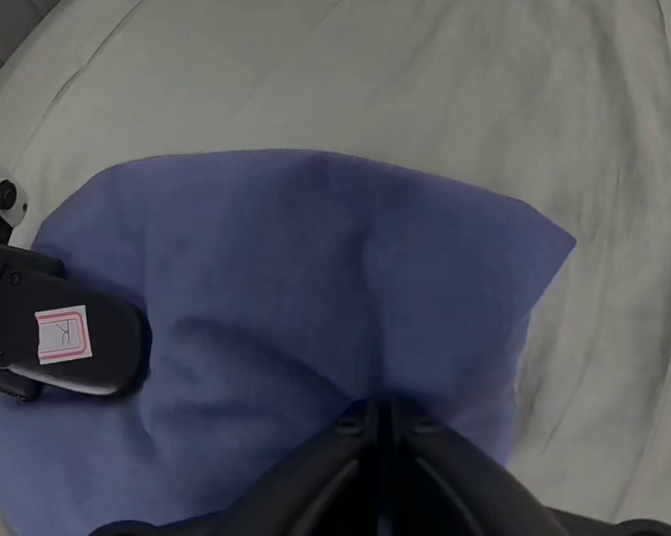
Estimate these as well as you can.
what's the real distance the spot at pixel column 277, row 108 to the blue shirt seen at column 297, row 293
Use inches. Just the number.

4.0

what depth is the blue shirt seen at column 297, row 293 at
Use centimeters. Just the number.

13.7

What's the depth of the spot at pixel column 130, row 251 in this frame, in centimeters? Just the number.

16.6

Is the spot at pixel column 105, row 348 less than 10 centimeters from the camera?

Nope

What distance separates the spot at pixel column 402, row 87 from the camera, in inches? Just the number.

6.4

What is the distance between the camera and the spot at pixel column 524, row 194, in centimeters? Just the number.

12.9

